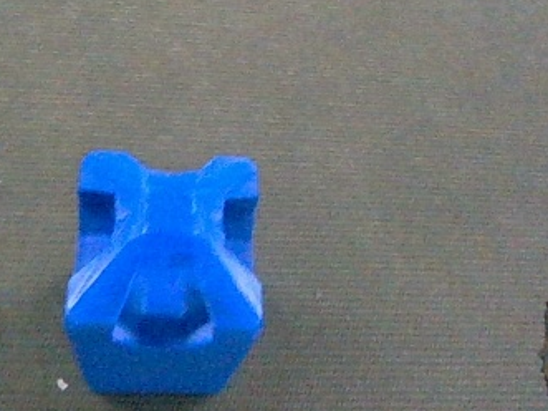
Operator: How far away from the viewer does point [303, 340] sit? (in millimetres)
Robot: 240 millimetres.
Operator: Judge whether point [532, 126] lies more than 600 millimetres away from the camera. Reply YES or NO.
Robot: NO.
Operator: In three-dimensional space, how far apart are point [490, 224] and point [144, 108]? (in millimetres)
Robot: 150 millimetres.
